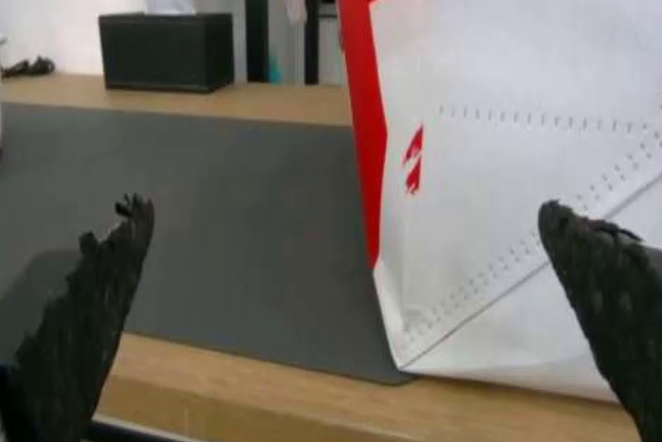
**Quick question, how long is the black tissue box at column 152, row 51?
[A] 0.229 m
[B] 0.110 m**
A

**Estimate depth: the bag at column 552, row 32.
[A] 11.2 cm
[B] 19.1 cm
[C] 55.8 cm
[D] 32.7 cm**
B

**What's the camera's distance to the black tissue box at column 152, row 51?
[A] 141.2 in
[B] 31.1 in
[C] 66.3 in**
B

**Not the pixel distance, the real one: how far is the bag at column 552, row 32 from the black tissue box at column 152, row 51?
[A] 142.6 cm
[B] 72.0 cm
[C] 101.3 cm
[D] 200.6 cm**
B

